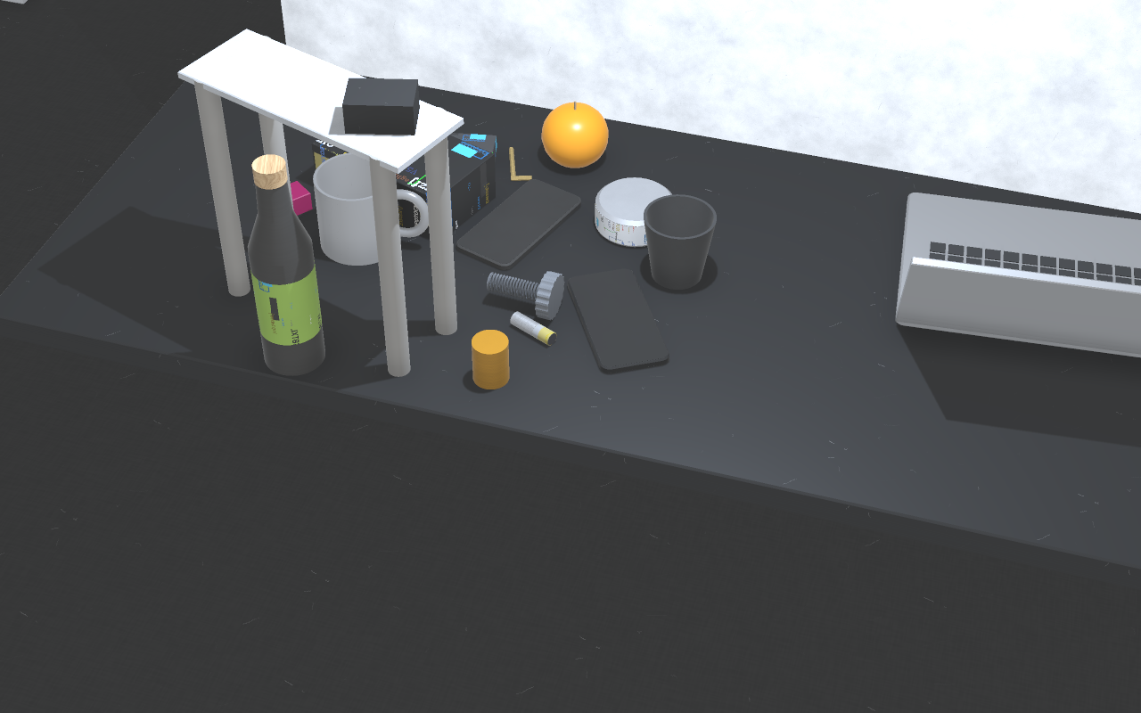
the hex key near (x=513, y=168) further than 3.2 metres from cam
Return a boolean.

false

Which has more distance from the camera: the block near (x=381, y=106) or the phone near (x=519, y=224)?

the phone

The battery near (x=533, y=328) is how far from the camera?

roughly 1.71 metres

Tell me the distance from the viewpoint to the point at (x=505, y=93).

roughly 2.30 metres

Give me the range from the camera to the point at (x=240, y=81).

roughly 1.59 metres

